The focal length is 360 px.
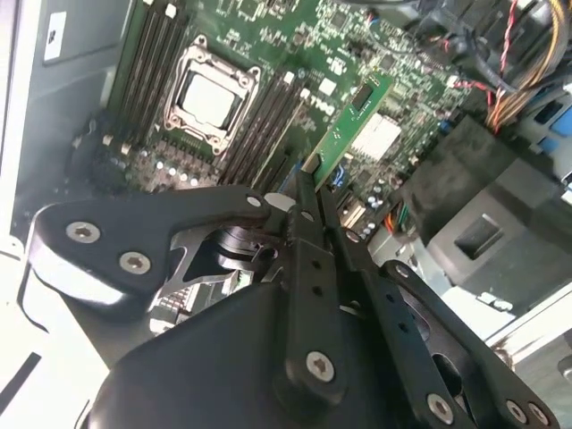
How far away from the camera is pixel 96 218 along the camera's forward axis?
0.080 metres

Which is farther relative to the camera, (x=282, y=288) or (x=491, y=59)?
(x=491, y=59)

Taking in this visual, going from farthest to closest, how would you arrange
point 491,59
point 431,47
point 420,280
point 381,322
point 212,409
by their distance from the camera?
point 431,47
point 491,59
point 420,280
point 381,322
point 212,409

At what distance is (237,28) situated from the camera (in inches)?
12.52

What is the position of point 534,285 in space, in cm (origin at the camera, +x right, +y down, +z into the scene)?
(19.0, 5.6, 26.6)

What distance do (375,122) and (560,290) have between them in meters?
0.208

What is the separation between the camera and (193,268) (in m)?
0.108

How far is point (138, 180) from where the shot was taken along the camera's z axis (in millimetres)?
411

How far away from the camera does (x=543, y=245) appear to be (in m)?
0.246

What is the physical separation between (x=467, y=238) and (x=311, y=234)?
0.664ft

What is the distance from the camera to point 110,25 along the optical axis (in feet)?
0.956

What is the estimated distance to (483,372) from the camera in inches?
3.53

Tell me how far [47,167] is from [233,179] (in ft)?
0.577

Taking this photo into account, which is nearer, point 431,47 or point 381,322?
point 381,322

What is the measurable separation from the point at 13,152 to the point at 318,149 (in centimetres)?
20.5

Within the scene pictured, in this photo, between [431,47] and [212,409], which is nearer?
[212,409]

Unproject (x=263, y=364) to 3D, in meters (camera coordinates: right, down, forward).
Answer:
(-0.004, 0.030, 0.069)

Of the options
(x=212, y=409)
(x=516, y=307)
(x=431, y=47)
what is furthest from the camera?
(x=431, y=47)

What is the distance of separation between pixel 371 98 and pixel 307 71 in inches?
7.77

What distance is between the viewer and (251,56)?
1.084 feet

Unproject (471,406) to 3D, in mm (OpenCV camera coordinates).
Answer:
(47, 49, 88)

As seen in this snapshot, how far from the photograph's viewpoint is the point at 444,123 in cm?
34.8

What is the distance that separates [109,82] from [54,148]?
0.087 meters
